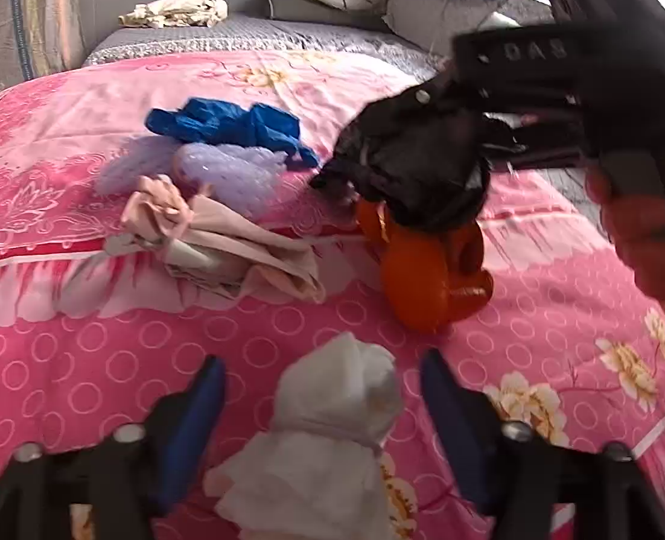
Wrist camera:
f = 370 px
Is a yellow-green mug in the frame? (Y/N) N.
What's the distance to the pink quilt at pixel 19,315 from the camera position? About 132mm.
How much extra distance from the camera does point 612,357 have compared with the crumpled white tissue at pixel 322,470? About 77mm.
